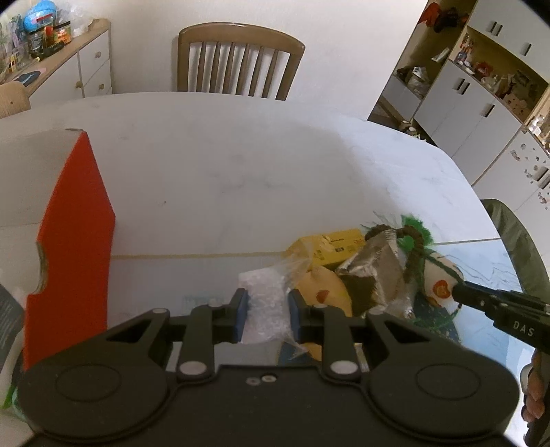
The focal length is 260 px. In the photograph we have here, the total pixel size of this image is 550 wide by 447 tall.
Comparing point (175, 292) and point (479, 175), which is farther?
point (479, 175)

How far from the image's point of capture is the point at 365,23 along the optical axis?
0.749 metres

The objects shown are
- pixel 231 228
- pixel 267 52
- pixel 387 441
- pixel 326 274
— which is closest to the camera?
pixel 387 441

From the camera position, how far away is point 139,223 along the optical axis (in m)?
0.227

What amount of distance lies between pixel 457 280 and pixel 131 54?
1.161 meters

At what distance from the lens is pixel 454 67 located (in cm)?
146.5

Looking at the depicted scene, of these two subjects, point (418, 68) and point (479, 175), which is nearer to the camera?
point (479, 175)

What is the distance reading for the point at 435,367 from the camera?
51 mm

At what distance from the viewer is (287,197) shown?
29.0 centimetres

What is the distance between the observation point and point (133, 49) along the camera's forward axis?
0.690 meters

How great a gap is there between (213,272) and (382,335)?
0.558 ft

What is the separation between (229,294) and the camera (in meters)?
0.213

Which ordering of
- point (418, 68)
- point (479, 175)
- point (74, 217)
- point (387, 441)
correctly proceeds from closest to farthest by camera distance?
point (387, 441) → point (74, 217) → point (479, 175) → point (418, 68)

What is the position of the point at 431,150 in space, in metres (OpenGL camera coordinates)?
(0.373, 0.198, -0.490)

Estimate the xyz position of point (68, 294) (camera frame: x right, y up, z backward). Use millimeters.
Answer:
(-119, -35, -113)

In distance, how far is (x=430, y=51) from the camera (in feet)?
5.705

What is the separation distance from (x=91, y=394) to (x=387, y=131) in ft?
1.868

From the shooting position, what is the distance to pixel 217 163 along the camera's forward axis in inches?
11.52

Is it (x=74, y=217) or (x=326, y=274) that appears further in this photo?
(x=326, y=274)

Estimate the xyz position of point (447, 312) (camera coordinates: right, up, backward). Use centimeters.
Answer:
(22.2, -9.7, -25.9)

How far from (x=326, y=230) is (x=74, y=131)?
0.257 meters

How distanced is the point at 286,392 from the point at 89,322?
0.515 feet

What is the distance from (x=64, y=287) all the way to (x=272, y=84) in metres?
1.003
